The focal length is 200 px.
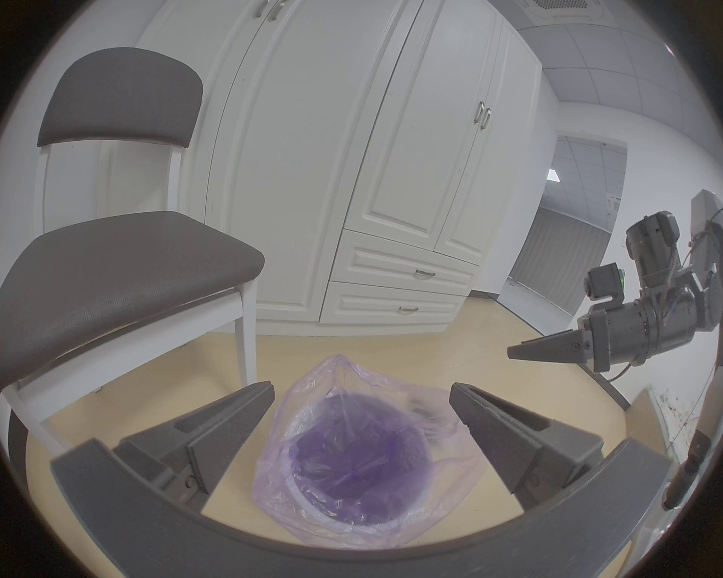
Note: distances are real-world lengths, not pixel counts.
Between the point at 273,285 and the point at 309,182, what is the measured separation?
0.332 metres

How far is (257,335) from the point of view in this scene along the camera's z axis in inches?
26.65

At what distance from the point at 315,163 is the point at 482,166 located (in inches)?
26.31

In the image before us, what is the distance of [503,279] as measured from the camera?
7.134 feet

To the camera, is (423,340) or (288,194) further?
(423,340)

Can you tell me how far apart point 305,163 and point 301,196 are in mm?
92

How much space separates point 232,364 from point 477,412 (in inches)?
26.63

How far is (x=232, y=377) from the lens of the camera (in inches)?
19.14

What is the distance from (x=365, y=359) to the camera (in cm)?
74.6

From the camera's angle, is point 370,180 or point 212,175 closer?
point 212,175

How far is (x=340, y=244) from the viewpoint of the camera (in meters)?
0.609

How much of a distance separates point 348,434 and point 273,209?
0.556m

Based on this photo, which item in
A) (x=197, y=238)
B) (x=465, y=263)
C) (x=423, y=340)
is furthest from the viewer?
(x=423, y=340)

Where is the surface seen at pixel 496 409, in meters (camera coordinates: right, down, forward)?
(0.050, 0.045, 0.056)

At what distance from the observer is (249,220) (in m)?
0.474

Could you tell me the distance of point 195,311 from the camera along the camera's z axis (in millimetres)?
186

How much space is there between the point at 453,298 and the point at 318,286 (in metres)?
0.710

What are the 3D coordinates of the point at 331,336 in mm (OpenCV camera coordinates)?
(-129, 200, 807)

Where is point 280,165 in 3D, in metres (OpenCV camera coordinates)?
(-0.212, -0.324, 0.435)

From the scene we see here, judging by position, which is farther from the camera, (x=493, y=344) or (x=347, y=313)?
(x=493, y=344)

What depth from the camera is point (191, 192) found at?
0.374 meters

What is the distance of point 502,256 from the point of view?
1958mm

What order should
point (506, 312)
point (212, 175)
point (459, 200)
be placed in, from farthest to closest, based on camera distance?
point (506, 312)
point (459, 200)
point (212, 175)
